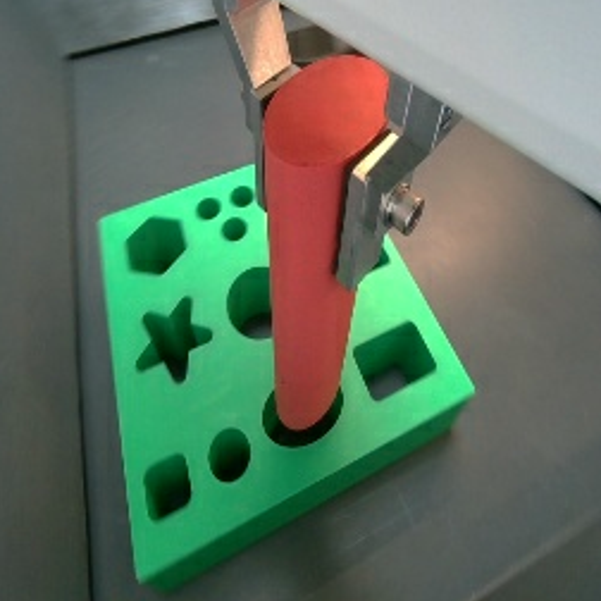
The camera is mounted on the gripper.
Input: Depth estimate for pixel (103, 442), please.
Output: 28.8 cm
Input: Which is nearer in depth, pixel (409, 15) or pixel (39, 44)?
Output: Pixel (409, 15)
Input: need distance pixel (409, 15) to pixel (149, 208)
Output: 30.7 cm
